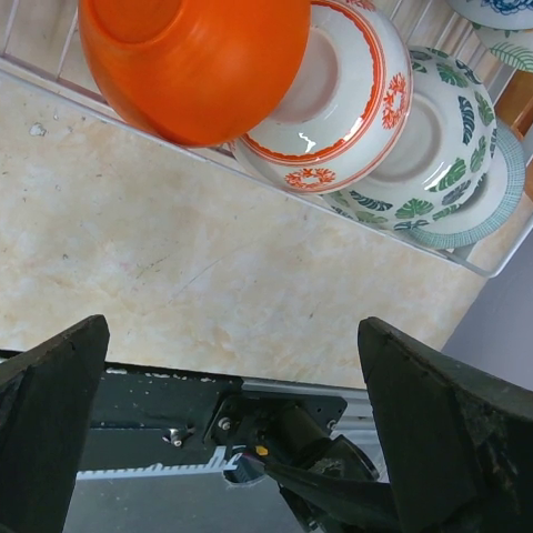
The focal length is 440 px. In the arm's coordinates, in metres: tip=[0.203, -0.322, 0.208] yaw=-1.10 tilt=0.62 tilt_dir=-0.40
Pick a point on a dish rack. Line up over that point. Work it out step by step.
Dish rack: at (24, 41)
Going straight down, the gripper lands at: (99, 180)
Gap right in the picture ≈ -0.031 m
Gap up in the picture ≈ 0.087 m
Picture right, in the arm's axes = (cos(yaw), sin(yaw)) = (cos(-1.10), sin(-1.10)) = (0.454, -0.891)
Picture up, in the arm's axes = (-sin(yaw), cos(yaw)) = (0.891, 0.454)
Move = gap right · picture right + gap up · picture up = -0.031 · (0.454, -0.891) + 0.087 · (0.891, 0.454) = (0.063, 0.067) m
Target = tip + move = (0.203, -0.322) + (0.063, 0.067) = (0.266, -0.255) m
Distance to move = √(0.063² + 0.067²) = 0.092 m
Already lined up (within 0.02 m)? 0.092 ≥ 0.02, so no
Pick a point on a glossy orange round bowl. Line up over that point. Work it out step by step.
Glossy orange round bowl: at (192, 71)
Going straight down, the gripper lands at: (99, 180)
Gap right in the picture ≈ 0.018 m
Gap up in the picture ≈ 0.075 m
Picture right, in the arm's axes = (cos(yaw), sin(yaw)) = (cos(-1.10), sin(-1.10)) = (0.454, -0.891)
Picture up, in the arm's axes = (-sin(yaw), cos(yaw)) = (0.891, 0.454)
Move = gap right · picture right + gap up · picture up = 0.018 · (0.454, -0.891) + 0.075 · (0.891, 0.454) = (0.075, 0.018) m
Target = tip + move = (0.203, -0.322) + (0.075, 0.018) = (0.278, -0.304) m
Distance to move = √(0.075² + 0.018²) = 0.077 m
Already lined up (within 0.02 m)? 0.077 ≥ 0.02, so no
